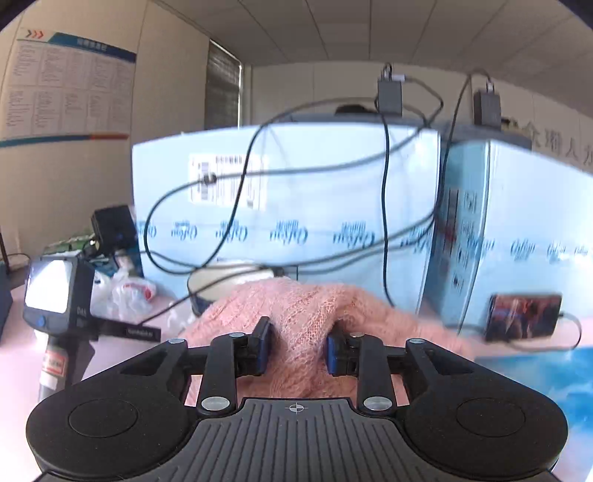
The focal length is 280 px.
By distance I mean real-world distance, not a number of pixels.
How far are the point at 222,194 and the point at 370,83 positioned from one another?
12.756ft

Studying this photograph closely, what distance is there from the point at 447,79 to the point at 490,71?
70.7cm

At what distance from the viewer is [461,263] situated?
1.104 feet

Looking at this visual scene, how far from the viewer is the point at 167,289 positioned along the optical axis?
451 mm

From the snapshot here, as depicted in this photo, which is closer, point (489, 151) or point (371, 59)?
point (489, 151)

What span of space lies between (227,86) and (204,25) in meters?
1.07

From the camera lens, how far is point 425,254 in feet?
1.06

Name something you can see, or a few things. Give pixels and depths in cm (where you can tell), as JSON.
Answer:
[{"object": "pink knit sweater", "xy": [297, 304]}, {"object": "lit screen", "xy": [52, 289]}, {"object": "phone", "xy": [523, 317], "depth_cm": 30.6}]

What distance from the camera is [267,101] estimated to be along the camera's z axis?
3.66 meters

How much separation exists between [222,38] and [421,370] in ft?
12.09

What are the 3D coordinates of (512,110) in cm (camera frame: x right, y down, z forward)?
(314.8, -212.7, 272.1)

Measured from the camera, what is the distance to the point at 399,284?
13.39 inches

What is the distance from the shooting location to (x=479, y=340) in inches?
13.01

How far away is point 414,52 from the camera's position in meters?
2.61

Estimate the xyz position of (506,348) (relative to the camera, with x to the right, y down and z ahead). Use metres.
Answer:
(0.310, 0.138, 0.307)

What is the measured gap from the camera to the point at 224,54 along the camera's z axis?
284.5cm

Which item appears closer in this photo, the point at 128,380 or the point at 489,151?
the point at 128,380

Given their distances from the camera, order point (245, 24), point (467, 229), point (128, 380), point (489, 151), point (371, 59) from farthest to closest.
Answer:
point (371, 59) → point (245, 24) → point (467, 229) → point (489, 151) → point (128, 380)
